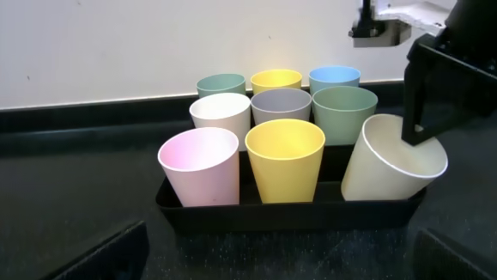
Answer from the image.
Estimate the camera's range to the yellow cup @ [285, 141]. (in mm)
Approx. 297 millimeters
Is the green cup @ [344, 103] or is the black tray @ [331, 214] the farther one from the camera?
The green cup
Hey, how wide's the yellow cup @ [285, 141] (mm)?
Approx. 62 millimeters
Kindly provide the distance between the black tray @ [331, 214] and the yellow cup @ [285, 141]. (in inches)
Approx. 3.5 inches
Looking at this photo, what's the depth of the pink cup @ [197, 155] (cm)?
Approx. 28.5 centimeters
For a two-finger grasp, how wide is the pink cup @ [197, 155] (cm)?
Approx. 6.6 centimeters
